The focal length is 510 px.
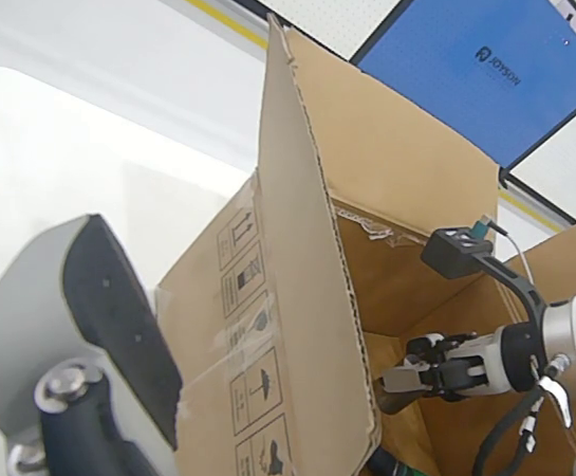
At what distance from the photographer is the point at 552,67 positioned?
2712 millimetres

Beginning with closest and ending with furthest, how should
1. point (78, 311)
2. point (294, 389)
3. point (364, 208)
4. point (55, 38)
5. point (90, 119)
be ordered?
point (78, 311) → point (294, 389) → point (364, 208) → point (90, 119) → point (55, 38)

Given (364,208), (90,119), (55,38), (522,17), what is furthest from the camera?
(522,17)

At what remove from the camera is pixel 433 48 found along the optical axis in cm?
262.3

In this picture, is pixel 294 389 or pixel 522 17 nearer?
pixel 294 389

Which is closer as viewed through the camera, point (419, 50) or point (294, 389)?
point (294, 389)

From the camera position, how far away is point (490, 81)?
277.8cm

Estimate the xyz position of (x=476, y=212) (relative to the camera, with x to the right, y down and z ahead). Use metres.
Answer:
(0.200, -0.028, 0.518)

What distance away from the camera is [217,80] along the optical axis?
198.4 centimetres

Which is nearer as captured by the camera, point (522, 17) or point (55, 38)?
point (55, 38)

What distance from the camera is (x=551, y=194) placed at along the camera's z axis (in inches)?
135.96

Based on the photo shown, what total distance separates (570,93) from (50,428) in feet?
11.134

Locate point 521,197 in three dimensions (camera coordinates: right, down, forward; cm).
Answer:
(169.7, -29.6, 348.3)

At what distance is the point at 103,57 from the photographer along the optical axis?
5.524 feet

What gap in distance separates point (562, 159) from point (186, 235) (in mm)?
3376

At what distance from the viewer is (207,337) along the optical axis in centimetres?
34.7

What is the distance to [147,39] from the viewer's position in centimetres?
190.0

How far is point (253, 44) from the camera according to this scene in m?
2.345

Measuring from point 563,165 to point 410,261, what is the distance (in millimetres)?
3341

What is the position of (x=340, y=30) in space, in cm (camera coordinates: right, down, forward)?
(26.5, -105.5, 252.7)

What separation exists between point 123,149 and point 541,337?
0.432 meters

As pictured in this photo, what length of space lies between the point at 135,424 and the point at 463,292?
19.77 inches

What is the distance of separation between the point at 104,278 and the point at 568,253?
1.491 ft
